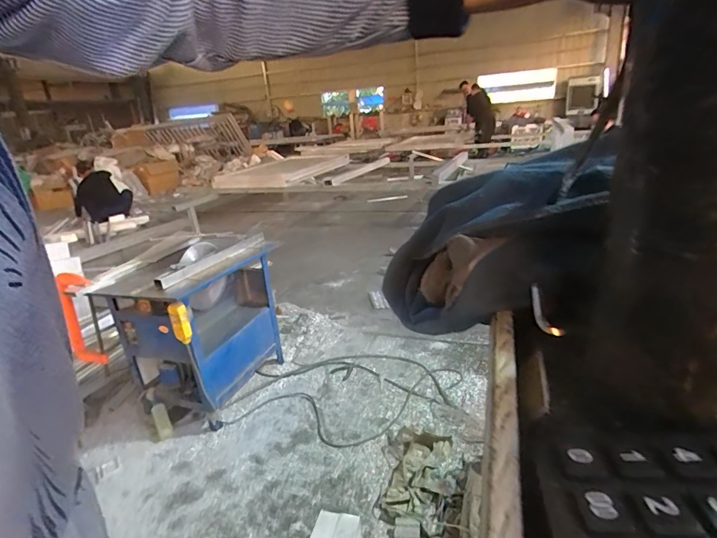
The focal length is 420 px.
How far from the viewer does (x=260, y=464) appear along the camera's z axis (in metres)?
1.492

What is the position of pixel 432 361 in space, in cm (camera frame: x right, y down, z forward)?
(34.7, 43.4, 197.2)

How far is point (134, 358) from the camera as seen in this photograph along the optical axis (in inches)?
66.58

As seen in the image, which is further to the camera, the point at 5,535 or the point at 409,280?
the point at 409,280

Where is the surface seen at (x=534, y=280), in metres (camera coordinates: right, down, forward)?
(0.114, 0.007, 0.271)

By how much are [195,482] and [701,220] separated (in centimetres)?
162.5

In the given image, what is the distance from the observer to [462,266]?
0.958 ft

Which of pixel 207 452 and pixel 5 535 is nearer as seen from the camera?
pixel 5 535

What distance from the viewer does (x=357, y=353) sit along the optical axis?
2041mm

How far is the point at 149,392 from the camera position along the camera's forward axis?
1725 millimetres

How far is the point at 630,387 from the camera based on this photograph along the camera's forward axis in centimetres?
18.0

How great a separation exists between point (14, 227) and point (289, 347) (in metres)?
1.948

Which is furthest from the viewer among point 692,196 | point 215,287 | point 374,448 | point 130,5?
point 215,287

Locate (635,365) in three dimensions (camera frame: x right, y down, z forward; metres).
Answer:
(0.117, 0.041, 0.176)

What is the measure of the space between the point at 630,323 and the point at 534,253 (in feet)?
0.334

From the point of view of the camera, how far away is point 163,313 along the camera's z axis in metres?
1.516

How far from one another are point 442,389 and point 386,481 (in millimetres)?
506

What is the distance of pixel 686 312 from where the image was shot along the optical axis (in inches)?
6.12

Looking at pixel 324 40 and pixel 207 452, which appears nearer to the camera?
pixel 324 40

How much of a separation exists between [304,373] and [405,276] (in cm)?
163.5

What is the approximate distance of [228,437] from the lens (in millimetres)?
1613

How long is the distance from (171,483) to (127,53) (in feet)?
4.998

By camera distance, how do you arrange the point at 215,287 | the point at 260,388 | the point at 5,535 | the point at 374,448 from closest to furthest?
the point at 5,535 < the point at 374,448 < the point at 215,287 < the point at 260,388
